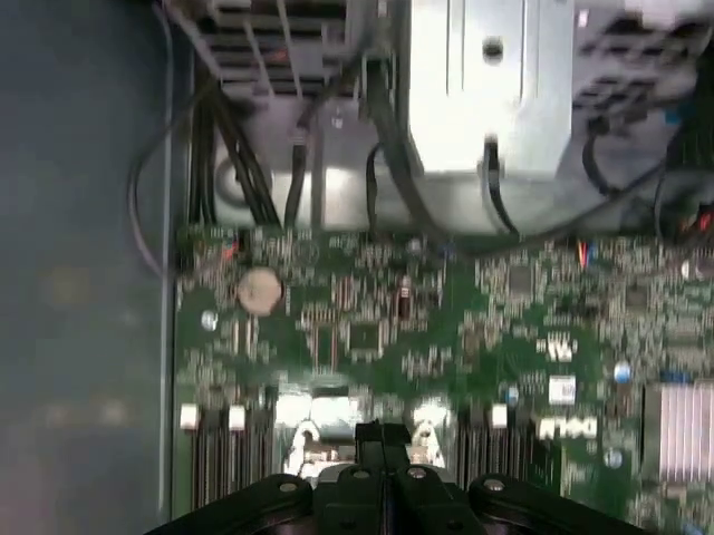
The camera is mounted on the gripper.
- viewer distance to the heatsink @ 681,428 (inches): 8.1
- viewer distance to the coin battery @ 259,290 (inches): 7.9
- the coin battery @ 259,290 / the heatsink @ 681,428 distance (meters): 0.209
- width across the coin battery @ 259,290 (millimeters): 20
